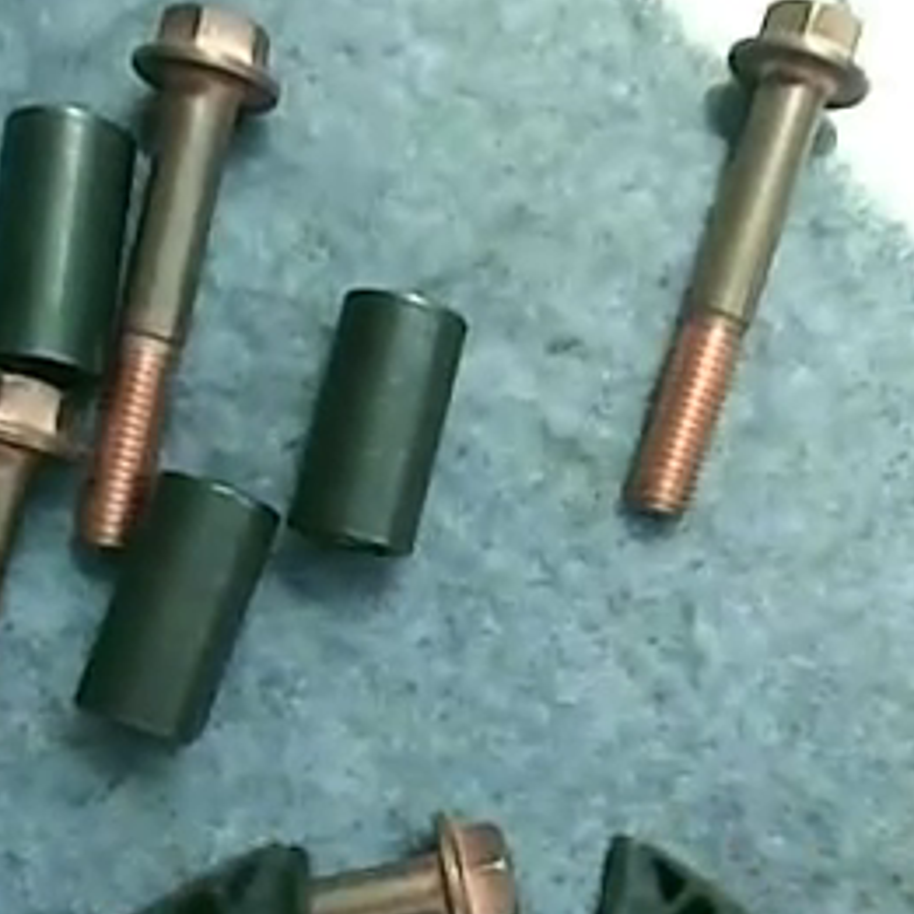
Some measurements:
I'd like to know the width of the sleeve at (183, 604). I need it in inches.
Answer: 0.7 inches
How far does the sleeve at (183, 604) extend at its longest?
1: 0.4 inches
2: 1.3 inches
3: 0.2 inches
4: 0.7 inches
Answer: 2
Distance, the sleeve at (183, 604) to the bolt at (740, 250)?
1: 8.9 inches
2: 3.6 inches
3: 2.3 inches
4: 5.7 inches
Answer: 2
